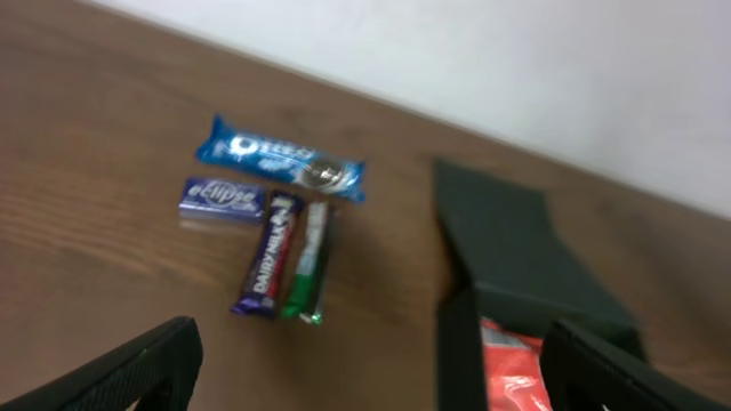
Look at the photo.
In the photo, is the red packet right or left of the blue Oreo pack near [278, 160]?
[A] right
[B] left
[A]
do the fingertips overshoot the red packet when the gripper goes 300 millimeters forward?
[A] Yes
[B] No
[A]
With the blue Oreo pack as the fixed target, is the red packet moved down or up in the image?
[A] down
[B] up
[B]
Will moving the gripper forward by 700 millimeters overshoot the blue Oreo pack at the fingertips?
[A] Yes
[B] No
[A]
